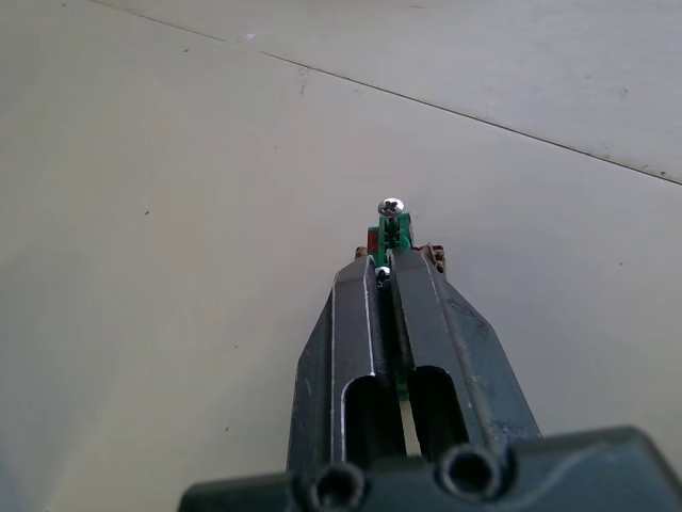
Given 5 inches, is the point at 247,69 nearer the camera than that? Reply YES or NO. NO.
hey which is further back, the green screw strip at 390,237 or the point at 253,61 The point at 253,61.
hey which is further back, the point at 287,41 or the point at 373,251 The point at 287,41.
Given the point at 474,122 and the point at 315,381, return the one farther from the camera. The point at 474,122.
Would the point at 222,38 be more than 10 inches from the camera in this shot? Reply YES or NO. NO.
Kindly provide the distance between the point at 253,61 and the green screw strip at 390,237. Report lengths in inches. 5.1 inches.
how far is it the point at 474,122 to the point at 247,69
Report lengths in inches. 4.1 inches.
